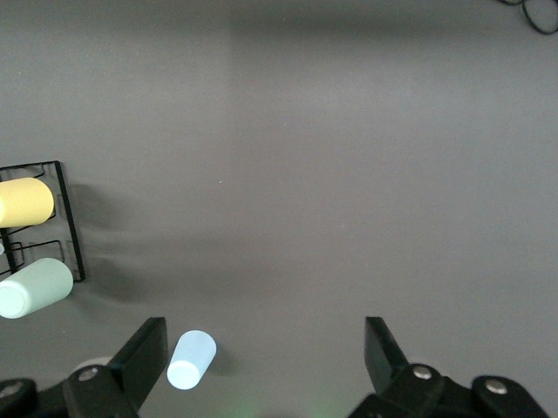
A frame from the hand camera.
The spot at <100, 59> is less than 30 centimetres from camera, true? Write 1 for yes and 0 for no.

0

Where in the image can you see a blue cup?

<192, 359>

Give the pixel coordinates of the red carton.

not in frame

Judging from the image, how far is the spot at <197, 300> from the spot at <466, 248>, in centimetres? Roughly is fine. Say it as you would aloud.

fifty centimetres

